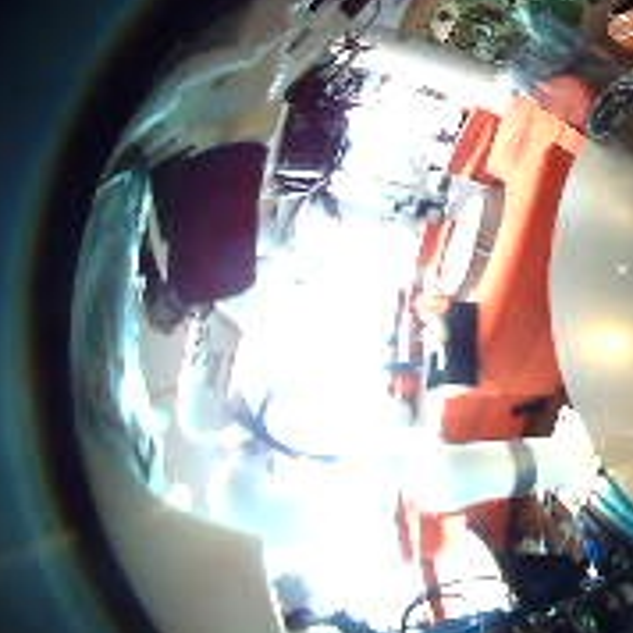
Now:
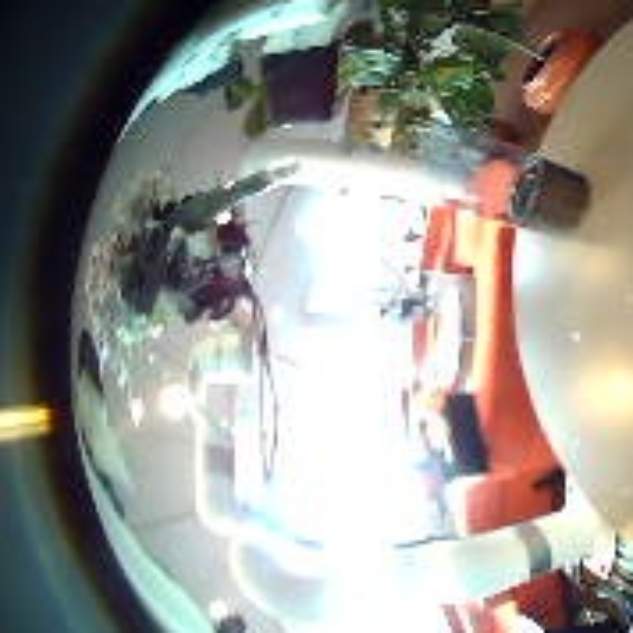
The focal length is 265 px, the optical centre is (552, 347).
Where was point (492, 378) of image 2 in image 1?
[502, 294]
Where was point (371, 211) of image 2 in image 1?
[405, 103]
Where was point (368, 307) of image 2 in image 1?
[382, 199]
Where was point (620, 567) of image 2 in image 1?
[592, 505]
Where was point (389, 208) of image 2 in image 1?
[424, 103]
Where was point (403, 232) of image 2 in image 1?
[435, 131]
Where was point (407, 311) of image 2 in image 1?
[422, 211]
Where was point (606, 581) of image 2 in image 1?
[574, 515]
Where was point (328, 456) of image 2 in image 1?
[315, 343]
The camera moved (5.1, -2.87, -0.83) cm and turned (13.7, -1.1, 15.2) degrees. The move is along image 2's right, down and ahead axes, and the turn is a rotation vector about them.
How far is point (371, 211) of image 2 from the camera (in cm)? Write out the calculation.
In image 1: (405, 103)
Lens distortion: too large to triangulate
Depth: about 396.9 cm
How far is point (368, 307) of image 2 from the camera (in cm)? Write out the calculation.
In image 1: (382, 199)
Lens distortion: too large to triangulate
Depth: about 428.9 cm
